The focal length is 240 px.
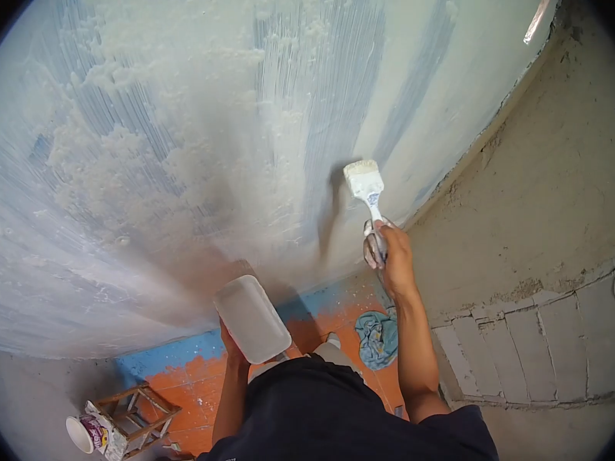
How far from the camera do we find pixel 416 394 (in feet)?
1.128

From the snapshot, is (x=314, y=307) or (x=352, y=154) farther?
(x=314, y=307)

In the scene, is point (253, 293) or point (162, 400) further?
point (162, 400)

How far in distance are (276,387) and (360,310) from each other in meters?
1.270

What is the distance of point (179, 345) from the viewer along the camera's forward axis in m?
1.358

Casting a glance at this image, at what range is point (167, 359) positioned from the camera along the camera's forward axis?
4.247ft

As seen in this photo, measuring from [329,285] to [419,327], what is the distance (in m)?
1.275

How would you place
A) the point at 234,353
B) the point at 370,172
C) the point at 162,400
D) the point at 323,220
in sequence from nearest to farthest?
the point at 370,172 → the point at 234,353 → the point at 323,220 → the point at 162,400

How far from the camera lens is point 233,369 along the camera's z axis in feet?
1.503

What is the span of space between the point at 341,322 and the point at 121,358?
1.772m

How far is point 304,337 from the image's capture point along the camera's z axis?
146.2 centimetres

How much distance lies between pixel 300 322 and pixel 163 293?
111.6 cm

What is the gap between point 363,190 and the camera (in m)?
0.362

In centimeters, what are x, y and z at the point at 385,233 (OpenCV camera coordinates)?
(11.7, 0.4, 34.2)

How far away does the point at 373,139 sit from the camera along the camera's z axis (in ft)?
1.233

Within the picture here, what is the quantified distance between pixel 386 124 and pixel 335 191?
7.45 inches

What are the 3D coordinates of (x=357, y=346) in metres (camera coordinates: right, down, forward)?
(0.336, 0.780, 1.441)

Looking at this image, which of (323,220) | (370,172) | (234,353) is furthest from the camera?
(323,220)

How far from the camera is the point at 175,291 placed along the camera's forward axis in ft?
1.927

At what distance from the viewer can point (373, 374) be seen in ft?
4.176

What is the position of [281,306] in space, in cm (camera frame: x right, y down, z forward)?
(-18.1, 53.3, 159.4)

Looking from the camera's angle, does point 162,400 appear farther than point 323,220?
Yes

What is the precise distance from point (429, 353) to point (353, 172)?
0.343 metres
